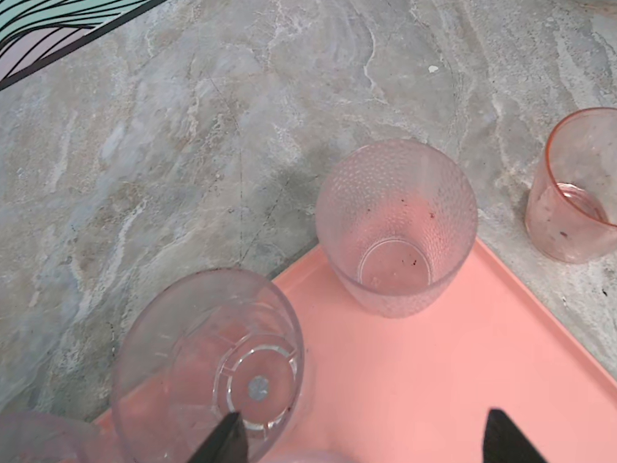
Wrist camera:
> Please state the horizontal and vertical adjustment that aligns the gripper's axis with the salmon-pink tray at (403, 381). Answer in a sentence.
The in-plane displacement from the gripper axis to the salmon-pink tray at (403, 381) amounts to 23 mm to the right and 127 mm down.
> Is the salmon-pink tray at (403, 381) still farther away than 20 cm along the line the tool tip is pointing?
no
